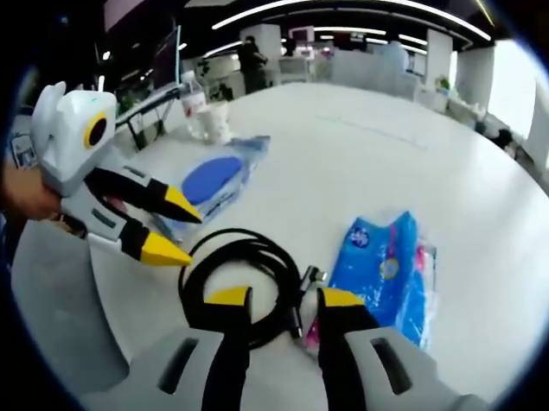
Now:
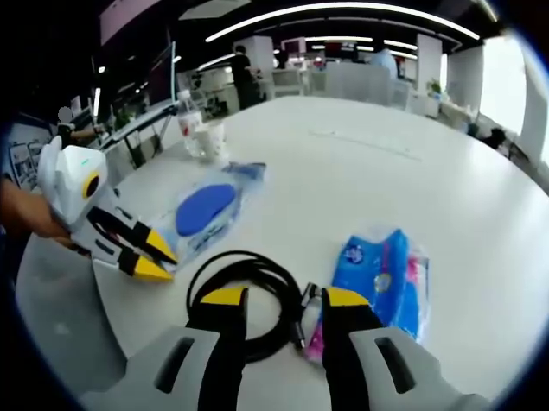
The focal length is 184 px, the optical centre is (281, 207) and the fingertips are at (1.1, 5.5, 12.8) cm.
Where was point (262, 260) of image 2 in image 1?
[262, 240]
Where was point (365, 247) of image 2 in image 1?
[370, 230]
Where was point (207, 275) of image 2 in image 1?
[202, 255]
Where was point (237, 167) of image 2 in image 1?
[241, 142]
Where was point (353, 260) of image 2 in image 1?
[358, 243]
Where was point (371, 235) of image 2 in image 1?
[378, 218]
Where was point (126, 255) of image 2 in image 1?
[132, 229]
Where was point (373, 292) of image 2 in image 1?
[378, 279]
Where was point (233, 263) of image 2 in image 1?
[230, 242]
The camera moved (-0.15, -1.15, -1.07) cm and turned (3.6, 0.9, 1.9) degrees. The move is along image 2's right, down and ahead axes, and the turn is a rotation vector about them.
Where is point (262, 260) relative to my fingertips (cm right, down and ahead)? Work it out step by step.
Same point in image 1: (262, 240)
Lens distortion: small
Without the rotation = (262, 240) rotated by (-3.6, -0.9, -1.9) degrees = (260, 253)
Parallax in y = 253 - 260 = -7 px, too small to triangulate
Depth ≈ 18.2 cm
Right of the camera ≈ -1.9 cm
Down from the camera ≈ 5.4 cm
From the fingertips = (right, down, depth) - fingertips = (-1.9, 5.4, 18.2) - (1.1, 5.5, 12.8) = (-3.0, -0.1, 5.4) cm
Is that point where the fingertips would close? no
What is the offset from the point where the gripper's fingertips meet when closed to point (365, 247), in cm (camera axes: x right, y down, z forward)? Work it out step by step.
Same point in image 1: (370, 230)
Lens distortion: small
Without the rotation = (370, 230) rotated by (-3.6, -0.9, -1.9) degrees = (368, 239)
Parallax in y = 239 - 247 = -8 px, too small to triangulate
Depth ≈ 17.6 cm
Right of the camera ≈ 8.9 cm
Down from the camera ≈ 4.2 cm
From the fingertips = (right, down, depth) - fingertips = (8.9, 4.2, 17.6) - (1.1, 5.5, 12.8) = (7.8, -1.3, 4.8) cm
Is that point where the fingertips would close? no
